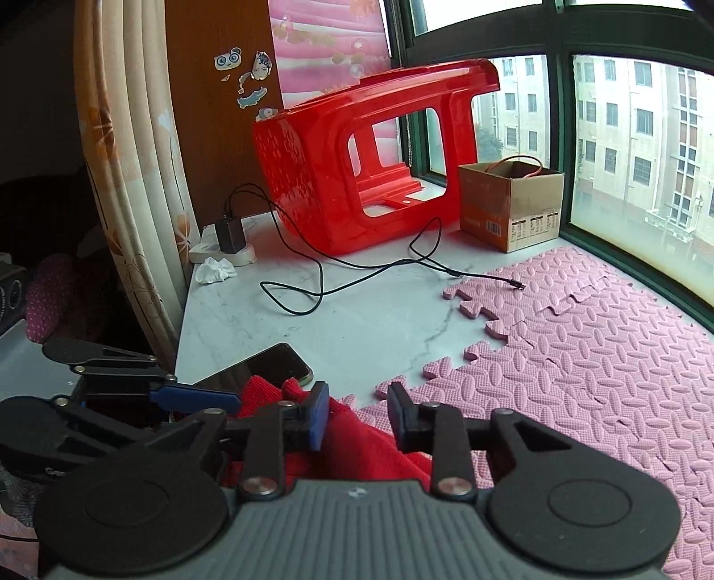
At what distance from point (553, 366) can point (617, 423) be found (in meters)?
0.10

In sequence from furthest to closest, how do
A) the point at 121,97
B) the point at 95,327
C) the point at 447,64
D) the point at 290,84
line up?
the point at 95,327 > the point at 290,84 > the point at 447,64 > the point at 121,97

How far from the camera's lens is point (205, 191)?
0.85 metres

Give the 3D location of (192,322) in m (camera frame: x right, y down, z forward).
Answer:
(-0.263, 0.022, 0.488)

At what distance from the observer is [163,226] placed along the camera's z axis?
61.4 centimetres

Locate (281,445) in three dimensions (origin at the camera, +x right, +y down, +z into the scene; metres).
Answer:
(-0.018, 0.033, 0.074)

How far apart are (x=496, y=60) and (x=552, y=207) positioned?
406 millimetres

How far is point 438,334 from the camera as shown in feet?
1.32

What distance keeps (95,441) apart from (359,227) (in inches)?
21.53

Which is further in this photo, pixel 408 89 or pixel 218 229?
pixel 218 229

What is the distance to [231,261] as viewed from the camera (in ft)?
2.08

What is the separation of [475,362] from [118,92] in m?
0.70

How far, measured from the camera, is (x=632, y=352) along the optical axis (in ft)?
0.99

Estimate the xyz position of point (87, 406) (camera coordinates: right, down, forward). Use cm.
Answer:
(-16.2, 5.9, 14.5)

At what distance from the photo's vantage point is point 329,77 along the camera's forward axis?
33.88 inches

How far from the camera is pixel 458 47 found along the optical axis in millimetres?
654

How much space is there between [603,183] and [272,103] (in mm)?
842

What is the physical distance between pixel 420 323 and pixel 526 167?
0.48 metres

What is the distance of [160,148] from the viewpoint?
22.43 inches

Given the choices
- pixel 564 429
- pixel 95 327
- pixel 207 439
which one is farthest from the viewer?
pixel 95 327

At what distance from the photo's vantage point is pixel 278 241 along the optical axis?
72.2 cm

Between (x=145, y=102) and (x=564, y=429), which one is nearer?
(x=564, y=429)

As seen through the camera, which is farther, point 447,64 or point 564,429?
point 447,64
